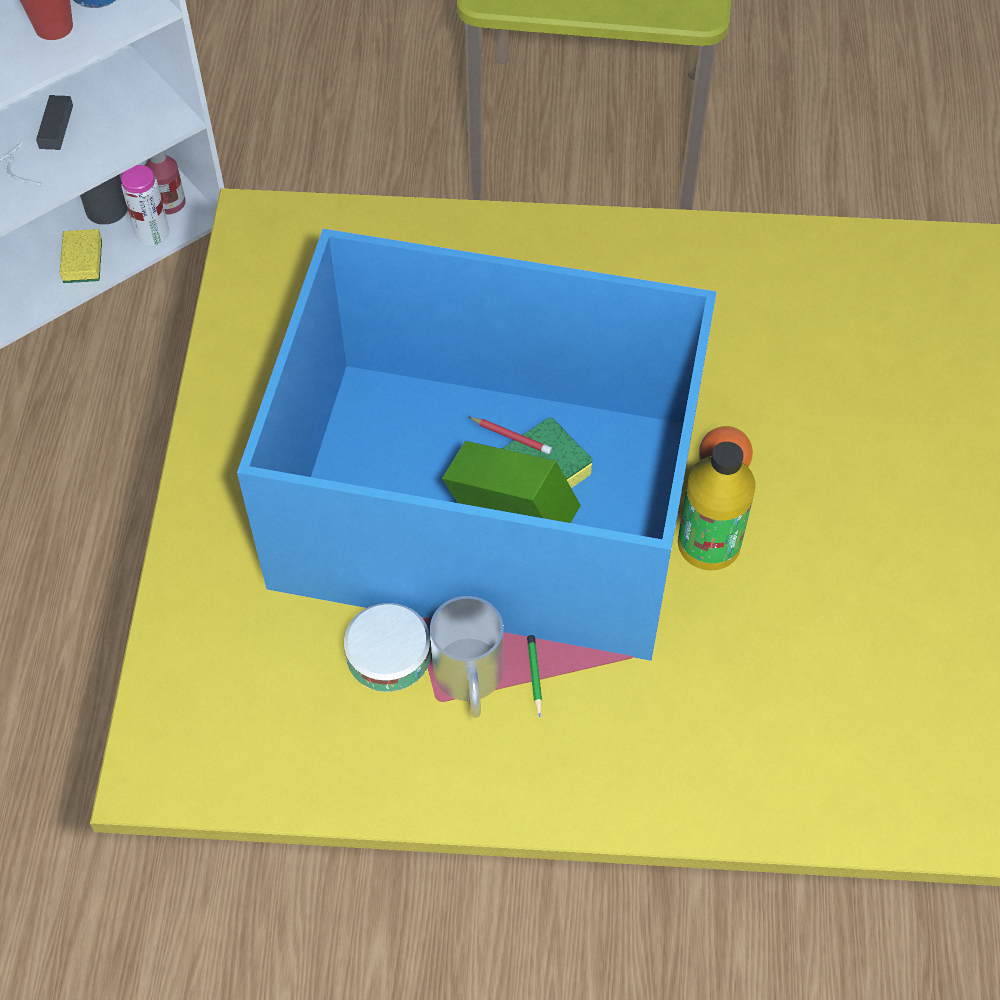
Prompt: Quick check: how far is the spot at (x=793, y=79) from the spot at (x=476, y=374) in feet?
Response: 5.4 feet.

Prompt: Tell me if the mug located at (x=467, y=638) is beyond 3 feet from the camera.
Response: Yep.

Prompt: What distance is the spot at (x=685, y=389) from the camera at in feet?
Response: 5.7 feet.

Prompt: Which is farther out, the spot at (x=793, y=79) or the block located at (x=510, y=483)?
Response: The spot at (x=793, y=79).

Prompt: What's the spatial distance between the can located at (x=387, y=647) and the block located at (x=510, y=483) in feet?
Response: 0.7 feet.

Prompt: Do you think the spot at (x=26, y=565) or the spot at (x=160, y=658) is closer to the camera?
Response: The spot at (x=160, y=658).

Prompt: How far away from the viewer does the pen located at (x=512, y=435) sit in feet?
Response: 5.7 feet.

